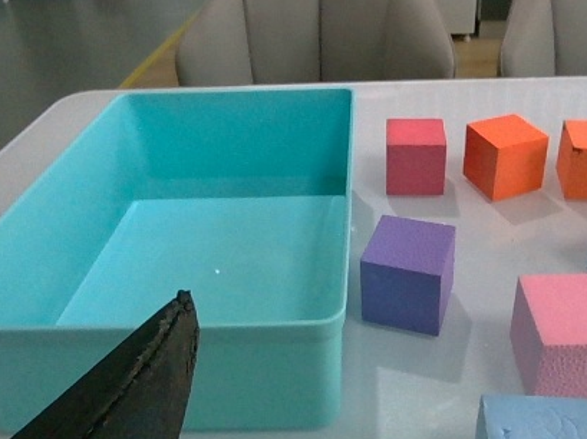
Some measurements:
<question>Should the camera swing left or right to carry the purple cube seen at 409,256 away from the centre of the view?
[1] left
[2] right</question>
<answer>1</answer>
<question>Turn the image upside down: which of the pink cube seen at 415,141 or the purple cube seen at 409,256 would now appear lower?
[1] the pink cube
[2] the purple cube</question>
<answer>1</answer>
<question>Turning the camera which way, right or left, would fail to move the purple cube seen at 409,256 toward the centre of the frame?
[1] right
[2] left</question>
<answer>2</answer>
